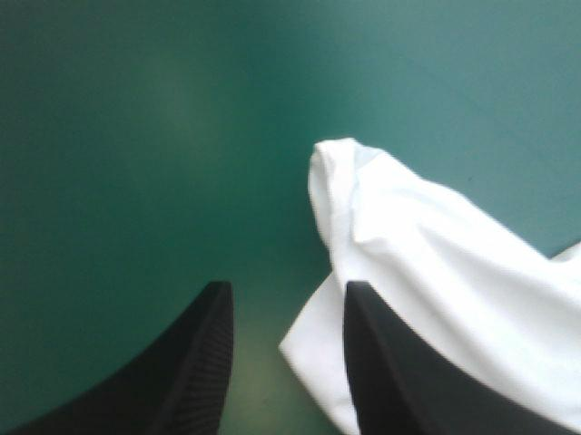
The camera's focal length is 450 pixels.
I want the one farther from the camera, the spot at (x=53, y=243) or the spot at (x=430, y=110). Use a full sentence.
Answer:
Comparing the spot at (x=430, y=110) and the spot at (x=53, y=243), the more distant object is the spot at (x=53, y=243).
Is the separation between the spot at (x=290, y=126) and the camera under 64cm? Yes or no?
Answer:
Yes
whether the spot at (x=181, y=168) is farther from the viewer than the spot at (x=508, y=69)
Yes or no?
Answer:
Yes
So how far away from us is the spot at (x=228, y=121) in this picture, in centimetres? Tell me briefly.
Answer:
The depth at the spot at (x=228, y=121) is 28.1cm.
